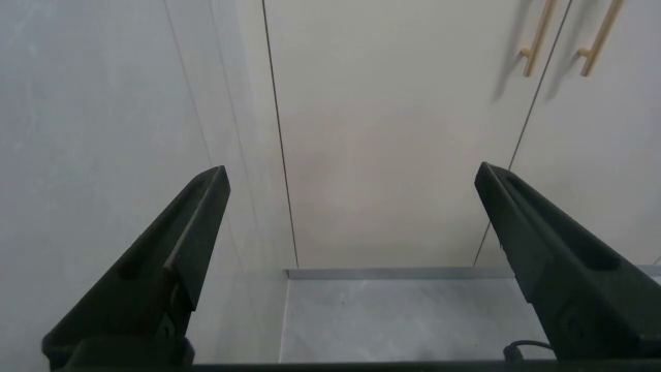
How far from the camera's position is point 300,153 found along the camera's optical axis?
54.9 centimetres

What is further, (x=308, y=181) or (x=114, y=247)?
(x=308, y=181)

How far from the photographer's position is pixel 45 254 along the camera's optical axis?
0.464 ft

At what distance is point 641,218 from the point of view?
25.93 inches

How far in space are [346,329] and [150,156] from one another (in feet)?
2.126

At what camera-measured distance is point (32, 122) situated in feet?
0.437

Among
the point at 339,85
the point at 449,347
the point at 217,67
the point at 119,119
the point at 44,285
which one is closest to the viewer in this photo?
the point at 44,285

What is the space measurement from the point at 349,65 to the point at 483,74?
19.5 cm

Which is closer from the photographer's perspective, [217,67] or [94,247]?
[94,247]

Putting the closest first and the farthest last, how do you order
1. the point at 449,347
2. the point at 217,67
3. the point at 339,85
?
the point at 217,67, the point at 339,85, the point at 449,347

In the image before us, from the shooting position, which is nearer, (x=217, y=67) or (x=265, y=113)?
(x=217, y=67)

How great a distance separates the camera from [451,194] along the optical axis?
0.618 meters

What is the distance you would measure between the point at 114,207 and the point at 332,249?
540 millimetres

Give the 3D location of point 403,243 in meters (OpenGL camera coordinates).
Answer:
(0.151, -0.110, -0.692)

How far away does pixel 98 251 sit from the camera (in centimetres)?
16.8

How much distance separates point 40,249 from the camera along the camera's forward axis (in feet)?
0.458

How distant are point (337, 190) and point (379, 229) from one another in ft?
0.435

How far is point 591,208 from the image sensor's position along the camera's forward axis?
2.102ft

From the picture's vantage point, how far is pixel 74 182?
15.3cm

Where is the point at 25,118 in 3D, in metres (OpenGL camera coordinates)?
(-0.120, 0.028, -0.130)

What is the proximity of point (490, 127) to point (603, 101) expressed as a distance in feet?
0.558

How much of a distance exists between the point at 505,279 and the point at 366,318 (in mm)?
368

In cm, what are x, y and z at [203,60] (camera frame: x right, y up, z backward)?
(-11.2, 11.5, -29.8)
